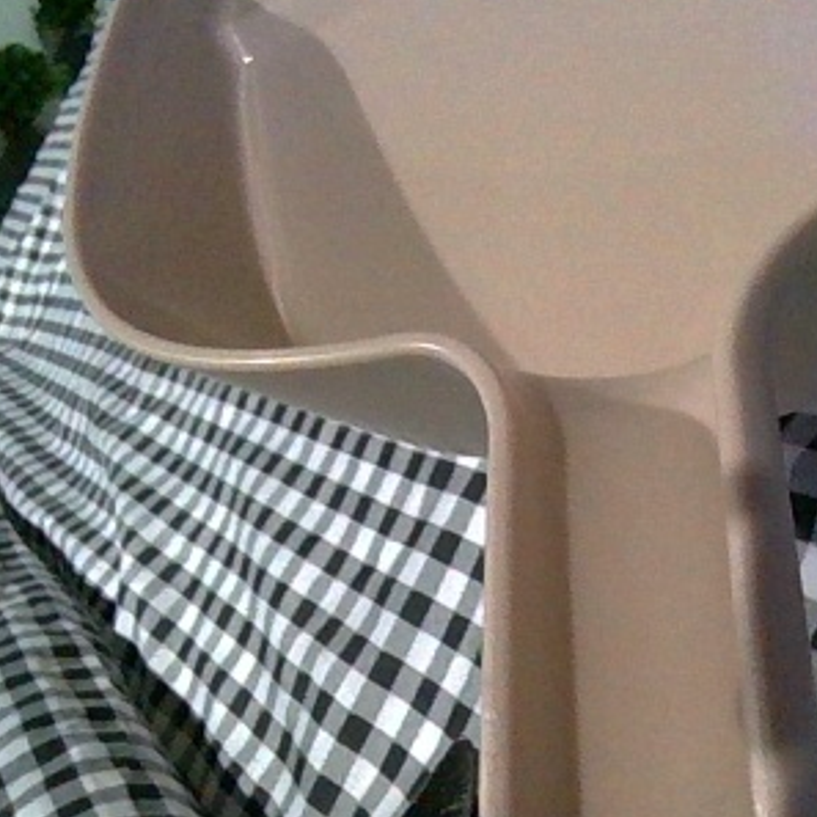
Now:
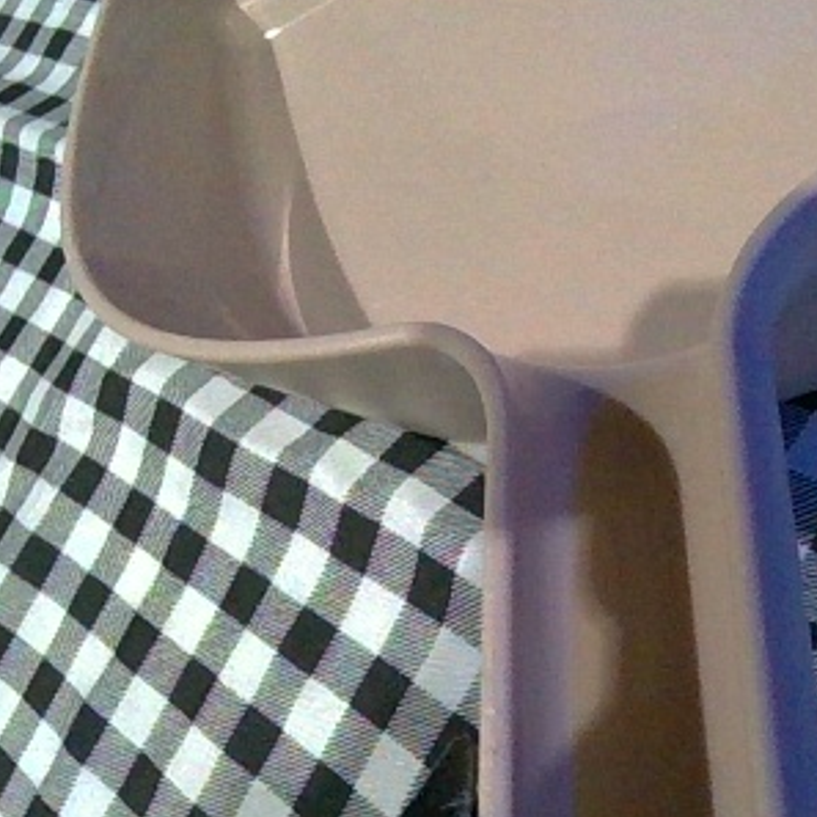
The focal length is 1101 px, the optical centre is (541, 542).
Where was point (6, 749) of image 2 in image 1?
[434, 673]
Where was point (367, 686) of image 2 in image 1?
hidden
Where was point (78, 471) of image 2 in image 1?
[471, 480]
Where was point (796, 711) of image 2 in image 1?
on the gripper
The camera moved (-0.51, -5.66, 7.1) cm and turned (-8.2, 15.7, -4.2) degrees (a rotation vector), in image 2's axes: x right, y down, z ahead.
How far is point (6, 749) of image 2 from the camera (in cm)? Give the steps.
Match in image 1: (434, 673)
Lens distortion: small
Corrected for the turn = (434, 673) rotated by (8.2, -15.7, 4.2) degrees = (110, 497)
Disparity in y = 497 - 749 = -252 px
Pixels from centre = 497 - 542 = -45 px
Depth = (focal length * move down - pixels from centre * move ahead) / disparity = (1101 * (-5.66) - (-45) * 7.1) / (-252) = (-6231.66 - (-319.5)) / (-252) = -5912.16 / (-252) = 23.5 cm
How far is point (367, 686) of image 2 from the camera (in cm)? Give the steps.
Match in image 1: hidden, so can't triangulate
Depth: about 19.2 cm
